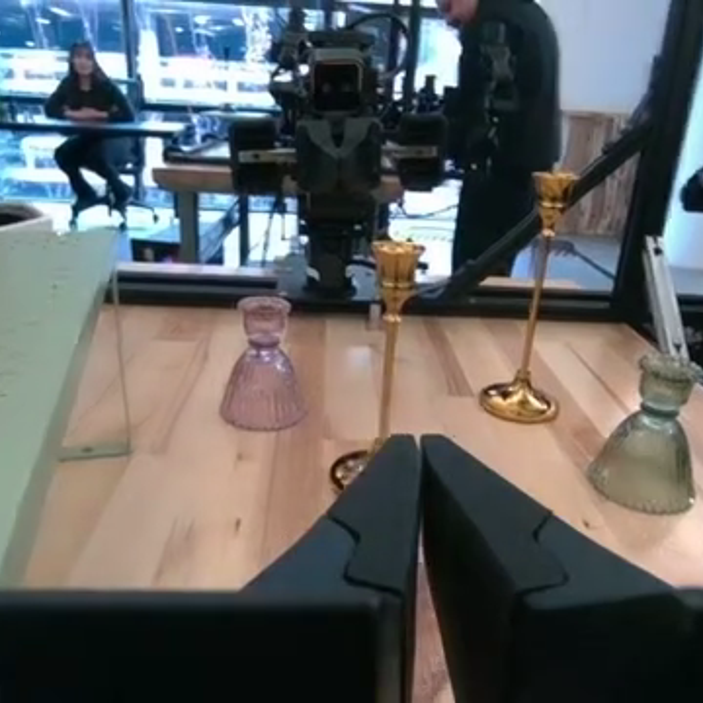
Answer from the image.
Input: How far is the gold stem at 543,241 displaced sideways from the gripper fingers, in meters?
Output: Right by 0.14 m
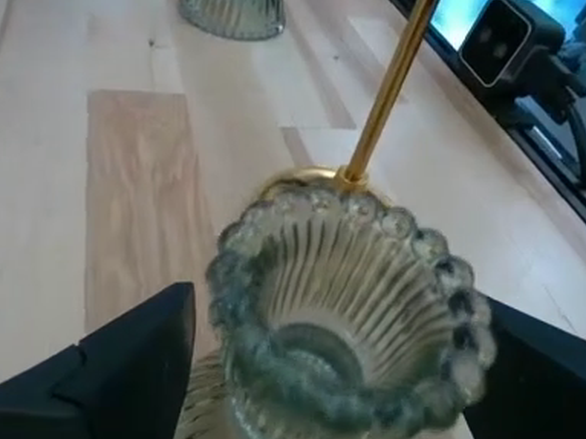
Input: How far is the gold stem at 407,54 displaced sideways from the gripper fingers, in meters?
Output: Right by 0.03 m
